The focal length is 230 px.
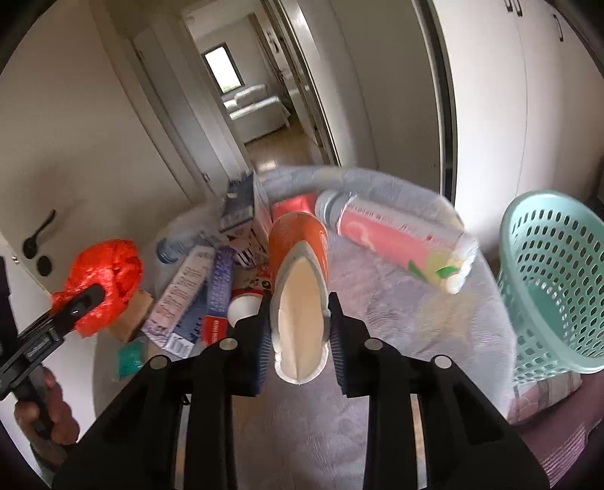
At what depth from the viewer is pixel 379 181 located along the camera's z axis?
0.297m

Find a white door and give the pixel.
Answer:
[49,189]

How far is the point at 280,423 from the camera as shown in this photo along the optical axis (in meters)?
0.143

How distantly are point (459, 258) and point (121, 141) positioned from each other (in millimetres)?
1072

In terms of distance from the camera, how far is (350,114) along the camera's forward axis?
898mm

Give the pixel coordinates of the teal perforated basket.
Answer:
(551,278)

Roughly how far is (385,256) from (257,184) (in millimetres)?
167

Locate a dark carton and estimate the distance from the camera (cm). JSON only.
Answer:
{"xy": [242, 211], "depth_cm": 21.1}

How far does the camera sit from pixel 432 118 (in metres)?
0.439

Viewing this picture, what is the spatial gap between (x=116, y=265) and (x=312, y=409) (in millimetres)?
216

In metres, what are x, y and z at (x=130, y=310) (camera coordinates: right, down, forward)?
(-0.235, 0.090, 0.247)

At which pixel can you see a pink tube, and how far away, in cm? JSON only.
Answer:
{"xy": [396, 241], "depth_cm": 18.0}

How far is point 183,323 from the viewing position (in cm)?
20.8

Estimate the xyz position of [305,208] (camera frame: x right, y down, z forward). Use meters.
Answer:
(0.004, -0.044, 0.280)

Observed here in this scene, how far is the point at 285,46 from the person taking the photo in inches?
61.80

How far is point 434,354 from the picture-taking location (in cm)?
14.1

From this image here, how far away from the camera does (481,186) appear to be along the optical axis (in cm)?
50.6

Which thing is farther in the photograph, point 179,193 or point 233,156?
point 233,156

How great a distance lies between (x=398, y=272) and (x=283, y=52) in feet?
8.208

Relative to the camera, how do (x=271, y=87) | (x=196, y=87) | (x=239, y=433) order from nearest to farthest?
(x=239, y=433) < (x=196, y=87) < (x=271, y=87)

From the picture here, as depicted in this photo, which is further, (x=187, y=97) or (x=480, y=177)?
(x=187, y=97)

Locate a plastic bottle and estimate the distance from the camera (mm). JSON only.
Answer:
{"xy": [170, 245], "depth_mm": 305}

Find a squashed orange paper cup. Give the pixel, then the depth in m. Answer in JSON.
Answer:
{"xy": [300, 271], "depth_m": 0.110}
